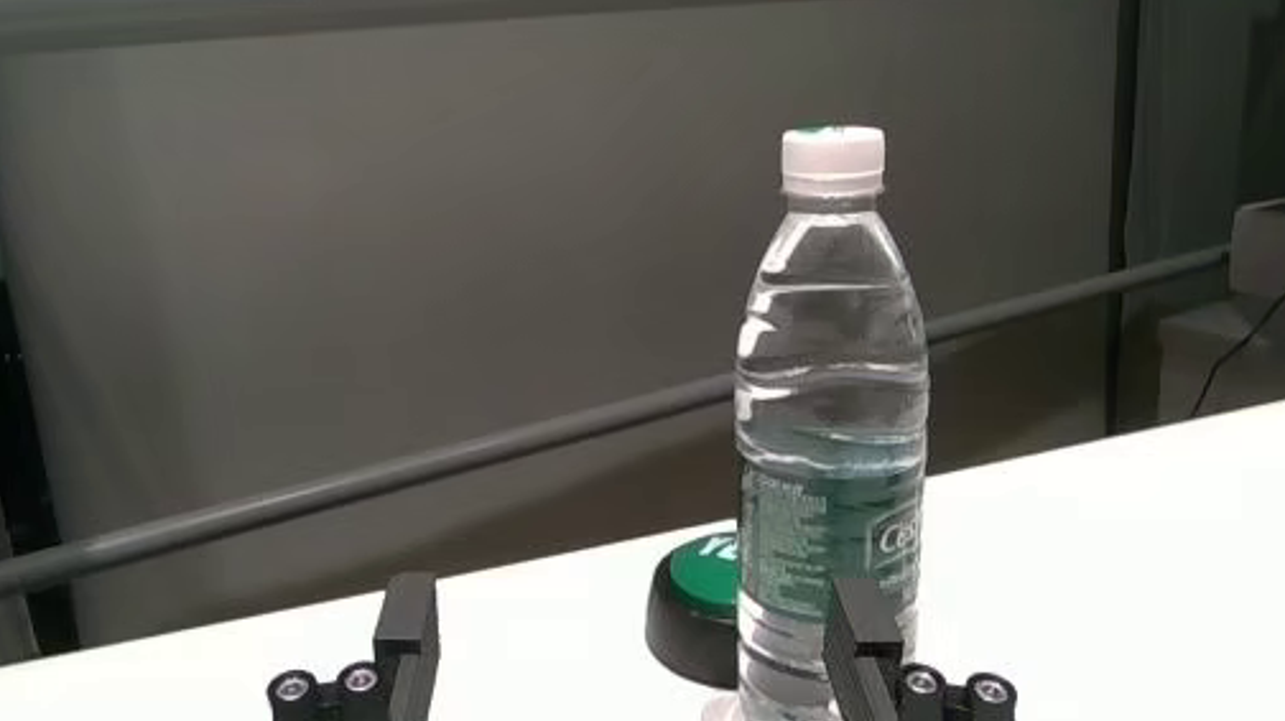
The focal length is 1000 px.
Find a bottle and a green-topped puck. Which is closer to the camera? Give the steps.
Bottle: pixel (829, 345), depth ≈ 30.8 cm
Green-topped puck: pixel (687, 607), depth ≈ 41.3 cm
Compare the depths: 30.8 < 41.3
Answer: bottle
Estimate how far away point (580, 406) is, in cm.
100.9
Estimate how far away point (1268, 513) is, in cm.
51.5
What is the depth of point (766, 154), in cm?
104.3
